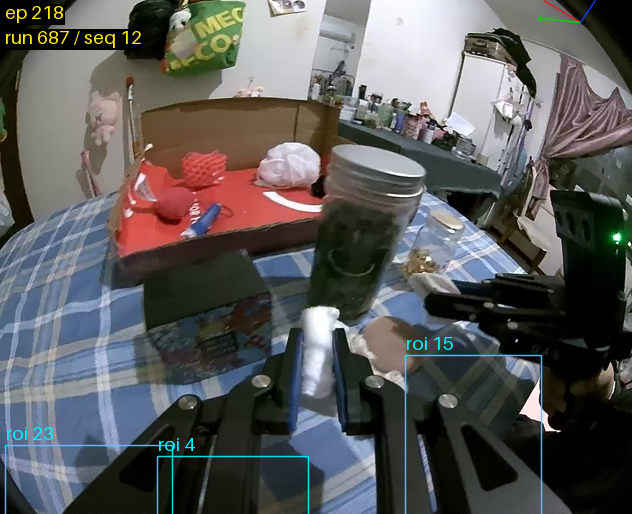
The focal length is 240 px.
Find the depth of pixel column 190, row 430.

~53 millimeters.

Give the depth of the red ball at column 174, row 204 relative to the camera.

~239 millimeters.

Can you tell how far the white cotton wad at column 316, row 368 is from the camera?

~107 millimeters.

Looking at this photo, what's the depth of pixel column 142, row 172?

~270 millimeters.

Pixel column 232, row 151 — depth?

~376 millimeters.

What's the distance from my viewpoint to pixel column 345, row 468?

~109 millimeters.

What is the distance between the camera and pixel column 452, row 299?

~149 millimeters.

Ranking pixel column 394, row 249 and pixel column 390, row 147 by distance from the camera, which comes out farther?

Pixel column 390, row 147.

